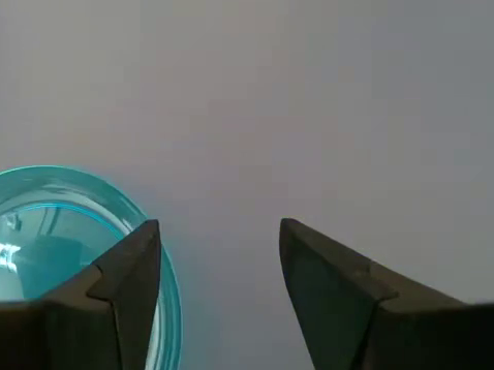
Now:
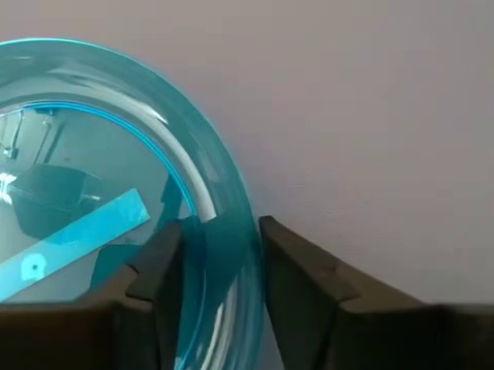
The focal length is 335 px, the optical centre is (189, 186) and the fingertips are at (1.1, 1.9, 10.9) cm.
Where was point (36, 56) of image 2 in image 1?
[35, 178]
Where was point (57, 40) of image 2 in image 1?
[48, 166]
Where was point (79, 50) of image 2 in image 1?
[62, 173]
